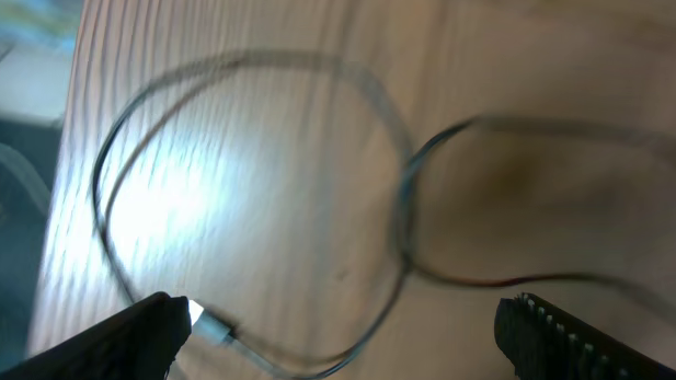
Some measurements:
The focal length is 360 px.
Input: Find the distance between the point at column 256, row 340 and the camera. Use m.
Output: Approx. 0.290 m.
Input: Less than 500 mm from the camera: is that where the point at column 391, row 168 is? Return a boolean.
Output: True
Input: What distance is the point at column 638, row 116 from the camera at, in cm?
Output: Approx. 29.6 cm.
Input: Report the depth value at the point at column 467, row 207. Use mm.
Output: Approx. 293 mm.
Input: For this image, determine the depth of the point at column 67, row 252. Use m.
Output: Approx. 0.278 m.
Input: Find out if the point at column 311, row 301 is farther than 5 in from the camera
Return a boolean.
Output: True
